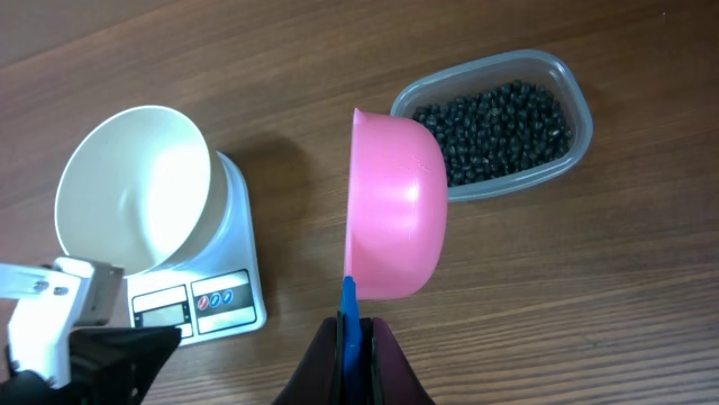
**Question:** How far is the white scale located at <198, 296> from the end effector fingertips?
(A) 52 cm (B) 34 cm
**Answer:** B

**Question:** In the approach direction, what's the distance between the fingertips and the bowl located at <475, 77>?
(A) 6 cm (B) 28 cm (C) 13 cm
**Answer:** B

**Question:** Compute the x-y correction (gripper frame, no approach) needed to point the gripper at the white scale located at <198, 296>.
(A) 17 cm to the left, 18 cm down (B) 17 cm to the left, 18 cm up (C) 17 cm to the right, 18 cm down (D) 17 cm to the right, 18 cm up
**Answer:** A

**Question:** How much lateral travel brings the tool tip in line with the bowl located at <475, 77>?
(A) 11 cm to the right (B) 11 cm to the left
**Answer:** A

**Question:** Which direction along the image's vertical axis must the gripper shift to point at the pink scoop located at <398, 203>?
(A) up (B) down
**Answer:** A

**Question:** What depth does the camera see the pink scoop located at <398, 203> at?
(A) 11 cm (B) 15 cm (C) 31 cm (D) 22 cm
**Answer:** A

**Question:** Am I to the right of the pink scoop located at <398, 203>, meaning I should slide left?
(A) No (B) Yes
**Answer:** A

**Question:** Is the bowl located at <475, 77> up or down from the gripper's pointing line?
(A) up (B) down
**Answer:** A

